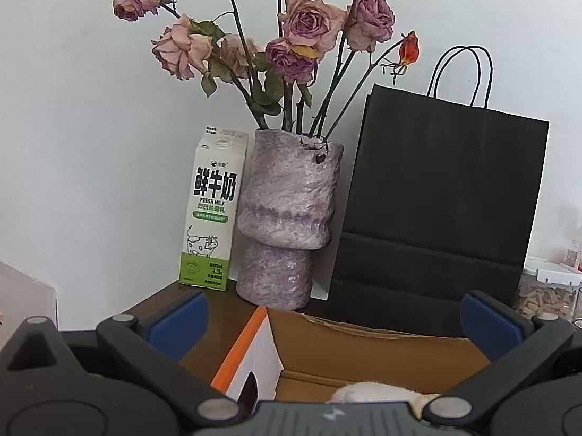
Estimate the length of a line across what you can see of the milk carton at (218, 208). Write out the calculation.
Physical size ≈ 7.1 cm
Edge pixels: (188, 204), (236, 211)
Apparent size = √((236 - 188)² + (211 - 204)²) = 49 px
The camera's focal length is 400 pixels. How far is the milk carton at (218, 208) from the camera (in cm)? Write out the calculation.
Depth = focal length · physical size / apparent size = 400 · 7.1 / 49 = 58.0 cm
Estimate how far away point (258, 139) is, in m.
0.533
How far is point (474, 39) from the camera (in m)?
0.601
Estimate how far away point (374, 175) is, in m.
0.521
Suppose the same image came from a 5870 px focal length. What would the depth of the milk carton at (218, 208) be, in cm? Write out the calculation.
Depth = focal length · physical size / apparent size = 5870 · 7.1 / 49 = 850.6 cm
